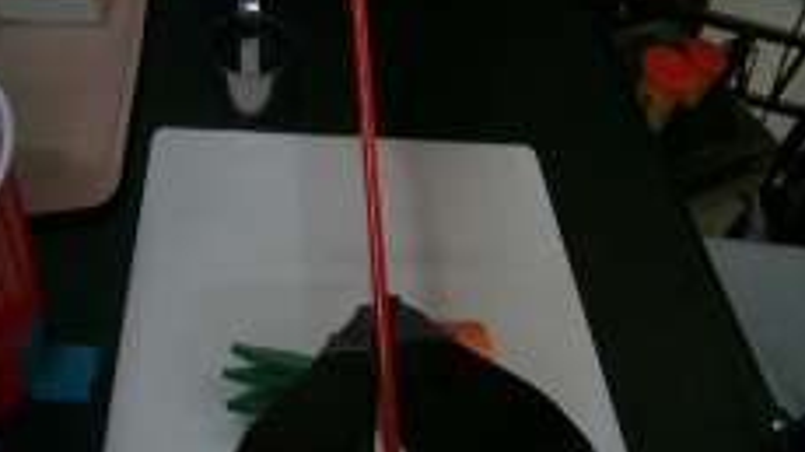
The distance from the camera to the cup located at x=250, y=54 is 0.415 m.
Width-wise, the cup located at x=250, y=54 comes in at 0.048 m.
